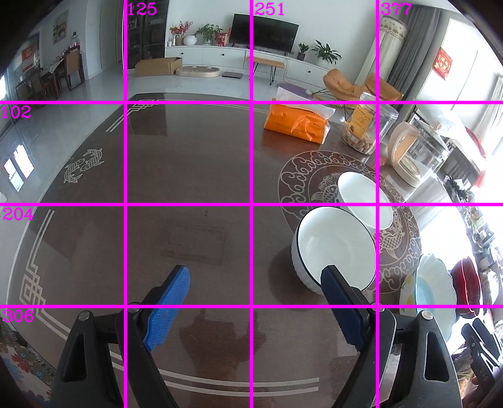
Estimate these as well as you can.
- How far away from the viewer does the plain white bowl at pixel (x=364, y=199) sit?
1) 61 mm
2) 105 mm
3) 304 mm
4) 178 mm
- 3
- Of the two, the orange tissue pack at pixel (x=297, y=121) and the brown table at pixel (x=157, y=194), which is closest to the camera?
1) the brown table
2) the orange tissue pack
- 1
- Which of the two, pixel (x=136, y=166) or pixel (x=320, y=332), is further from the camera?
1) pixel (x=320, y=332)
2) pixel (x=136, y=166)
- 2
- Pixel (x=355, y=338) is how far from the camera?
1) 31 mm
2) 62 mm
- 2
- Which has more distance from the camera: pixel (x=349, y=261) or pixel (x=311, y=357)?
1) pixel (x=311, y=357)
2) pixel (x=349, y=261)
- 2
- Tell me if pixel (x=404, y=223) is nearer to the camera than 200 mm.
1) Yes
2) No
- 2
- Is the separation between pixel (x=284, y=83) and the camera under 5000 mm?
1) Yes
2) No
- 1
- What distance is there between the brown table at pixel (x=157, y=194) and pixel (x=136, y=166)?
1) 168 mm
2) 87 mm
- 2
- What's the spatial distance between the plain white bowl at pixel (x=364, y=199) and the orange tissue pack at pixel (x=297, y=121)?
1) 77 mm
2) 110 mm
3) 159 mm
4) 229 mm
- 4
